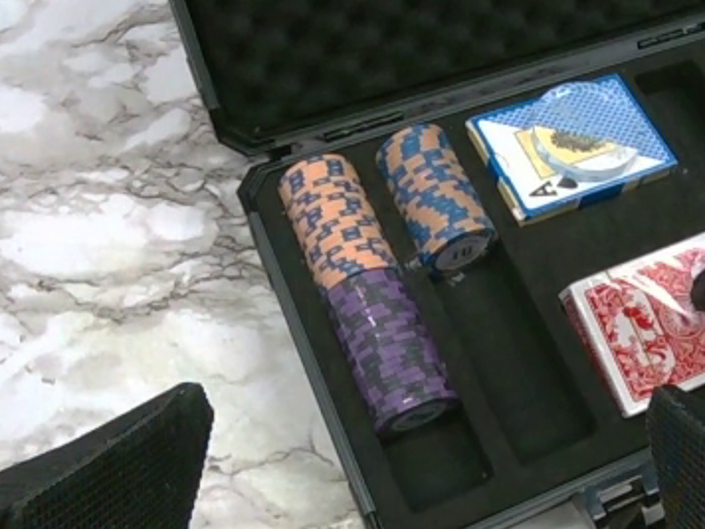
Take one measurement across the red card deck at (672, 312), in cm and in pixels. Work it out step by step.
True size ≈ 6.6 cm
Endpoints: (648, 255), (703, 383)
Apparent size = √((703 - 648)² + (383 - 255)²) = 139 px
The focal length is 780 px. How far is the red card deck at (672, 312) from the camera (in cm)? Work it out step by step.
Depth = focal length × true size / apparent size = 780 × 6.6 / 139 = 37.0 cm
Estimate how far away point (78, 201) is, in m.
0.428
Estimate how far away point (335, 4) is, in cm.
39.7
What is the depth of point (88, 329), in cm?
40.0
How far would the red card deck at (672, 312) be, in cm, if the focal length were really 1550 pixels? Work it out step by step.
Depth = focal length × true size / apparent size = 1550 × 6.6 / 139 = 73.6 cm
